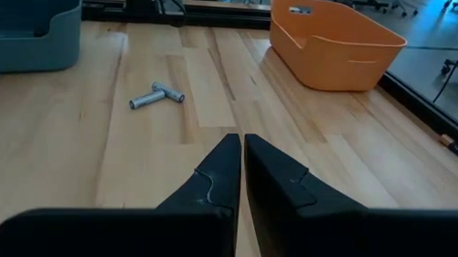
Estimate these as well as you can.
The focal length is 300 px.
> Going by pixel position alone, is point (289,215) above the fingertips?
No.
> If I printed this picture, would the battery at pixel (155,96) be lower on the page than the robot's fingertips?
No.
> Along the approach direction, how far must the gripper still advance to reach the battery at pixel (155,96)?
22.5 centimeters.
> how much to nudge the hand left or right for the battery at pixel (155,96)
Left: 7.5 centimeters.
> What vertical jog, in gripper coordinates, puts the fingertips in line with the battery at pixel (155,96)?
Down: 6.6 centimeters.
